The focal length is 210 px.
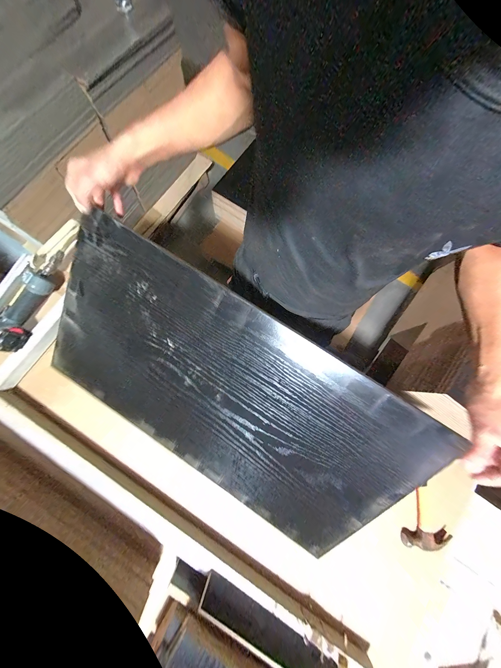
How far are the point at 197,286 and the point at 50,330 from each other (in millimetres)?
444

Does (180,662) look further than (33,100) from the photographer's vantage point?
No

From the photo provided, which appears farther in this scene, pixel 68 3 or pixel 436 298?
pixel 436 298

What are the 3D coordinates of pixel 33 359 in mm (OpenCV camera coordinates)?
(-537, 63, 530)

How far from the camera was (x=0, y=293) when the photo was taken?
552 millimetres

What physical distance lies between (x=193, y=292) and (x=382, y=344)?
1454 millimetres

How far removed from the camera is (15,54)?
2.504 feet

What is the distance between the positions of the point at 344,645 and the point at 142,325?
2.378 feet

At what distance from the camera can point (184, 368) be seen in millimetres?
431

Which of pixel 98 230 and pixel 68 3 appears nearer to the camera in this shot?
pixel 98 230

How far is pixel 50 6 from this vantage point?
0.75m

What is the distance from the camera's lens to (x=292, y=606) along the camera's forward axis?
0.43 meters

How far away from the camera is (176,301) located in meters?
0.40

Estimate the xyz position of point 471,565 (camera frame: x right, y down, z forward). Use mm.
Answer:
(660, 691, 640)

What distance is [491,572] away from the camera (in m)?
0.60

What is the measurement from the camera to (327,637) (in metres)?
0.41

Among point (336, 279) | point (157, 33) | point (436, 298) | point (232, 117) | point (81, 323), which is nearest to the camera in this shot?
point (336, 279)

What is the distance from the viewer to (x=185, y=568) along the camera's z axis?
1.453ft

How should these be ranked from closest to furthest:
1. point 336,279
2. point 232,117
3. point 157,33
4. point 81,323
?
point 336,279 → point 232,117 → point 81,323 → point 157,33

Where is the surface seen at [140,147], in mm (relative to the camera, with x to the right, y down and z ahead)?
(-177, -300, 344)

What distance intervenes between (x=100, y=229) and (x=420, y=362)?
1134mm

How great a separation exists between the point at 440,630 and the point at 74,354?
107.4cm

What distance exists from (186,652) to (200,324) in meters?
0.54
